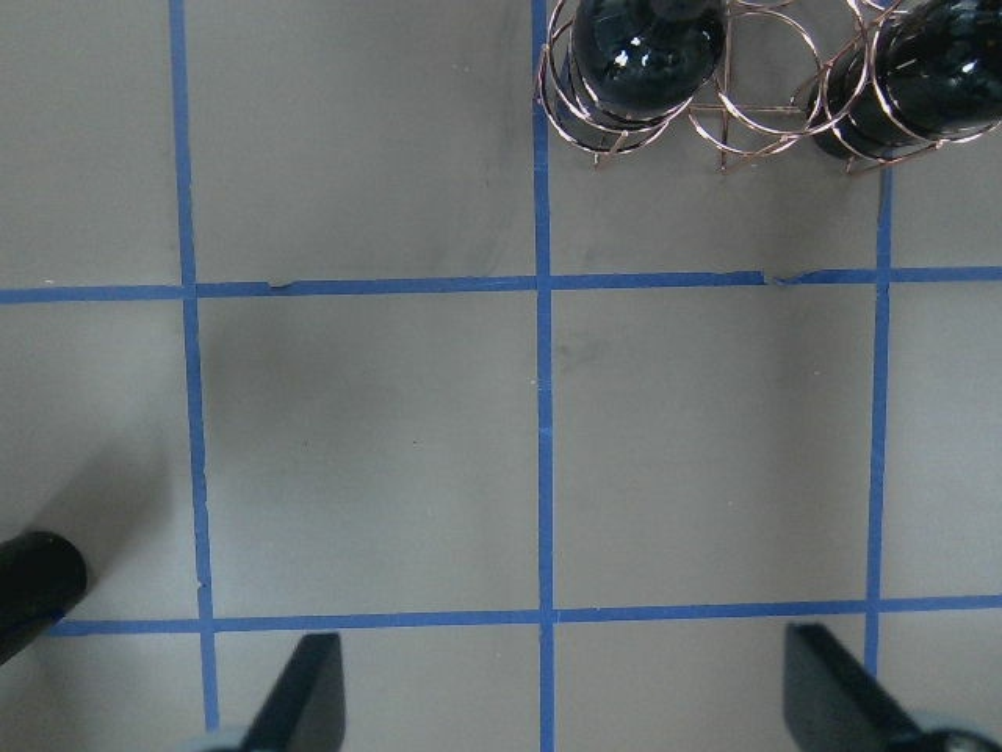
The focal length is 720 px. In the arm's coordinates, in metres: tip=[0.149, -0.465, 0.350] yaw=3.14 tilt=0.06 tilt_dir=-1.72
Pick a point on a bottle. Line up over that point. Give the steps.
Bottle: at (937, 66)
Where the gripper would land: (519, 441)
Offset right in the image ~ 0.200 m
Offset up in the image ~ 0.197 m
Image right, in the arm's axes = (cos(yaw), sin(yaw)) = (cos(3.14), sin(3.14)) = (-1.000, 0.002)
Image up, in the arm's axes = (-sin(yaw), cos(yaw)) = (-0.002, -1.000)
Move = offset right * image right + offset up * image up = 0.200 * (-1.000, 0.002) + 0.197 * (-0.002, -1.000) = (-0.200, -0.197) m
Goal = tip + move = (0.149, -0.465) + (-0.200, -0.197) = (-0.051, -0.662) m
Length of the move = sqrt((-0.200)**2 + (-0.197)**2) = 0.281 m
Lined up already (within 0.02 m)? 0.281 >= 0.02, so no
